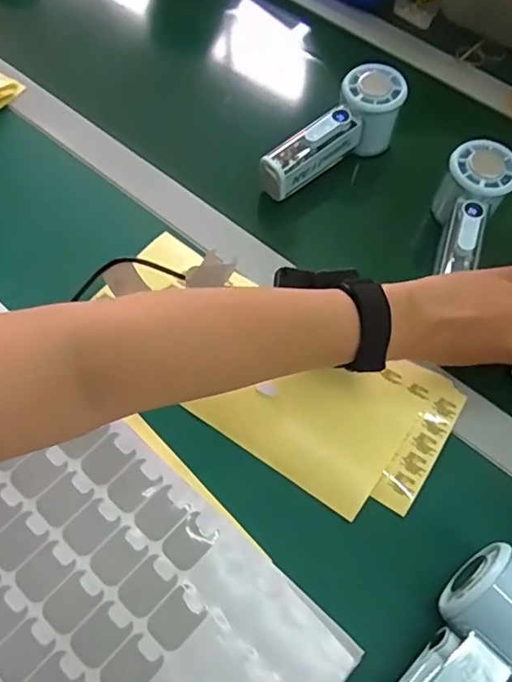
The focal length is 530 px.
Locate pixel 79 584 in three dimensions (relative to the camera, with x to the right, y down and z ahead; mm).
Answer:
(-109, 151, 320)

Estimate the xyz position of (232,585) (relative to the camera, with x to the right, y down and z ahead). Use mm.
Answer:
(-15, 153, 323)

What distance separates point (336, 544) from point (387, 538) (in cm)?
3.5

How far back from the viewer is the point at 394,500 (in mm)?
361

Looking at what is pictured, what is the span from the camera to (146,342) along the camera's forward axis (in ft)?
0.887

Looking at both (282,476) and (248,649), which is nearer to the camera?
(248,649)

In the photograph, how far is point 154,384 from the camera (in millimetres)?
284

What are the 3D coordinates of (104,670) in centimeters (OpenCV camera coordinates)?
(-8.8, 19.3, 29.8)

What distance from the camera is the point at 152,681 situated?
29.6cm

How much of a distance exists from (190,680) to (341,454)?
0.569 feet

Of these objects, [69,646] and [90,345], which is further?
[69,646]

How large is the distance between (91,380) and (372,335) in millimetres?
179

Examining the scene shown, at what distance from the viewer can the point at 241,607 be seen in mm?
318

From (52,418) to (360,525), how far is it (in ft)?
0.721

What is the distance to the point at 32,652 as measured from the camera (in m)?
0.301

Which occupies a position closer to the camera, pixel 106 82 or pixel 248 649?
pixel 248 649

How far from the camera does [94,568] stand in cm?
32.6

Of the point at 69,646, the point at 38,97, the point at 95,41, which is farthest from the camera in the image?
the point at 95,41

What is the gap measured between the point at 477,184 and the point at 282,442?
26.9 centimetres

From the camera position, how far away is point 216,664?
302 millimetres

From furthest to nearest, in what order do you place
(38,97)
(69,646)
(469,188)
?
(38,97), (469,188), (69,646)

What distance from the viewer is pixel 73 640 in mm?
306

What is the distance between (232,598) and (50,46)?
1737mm
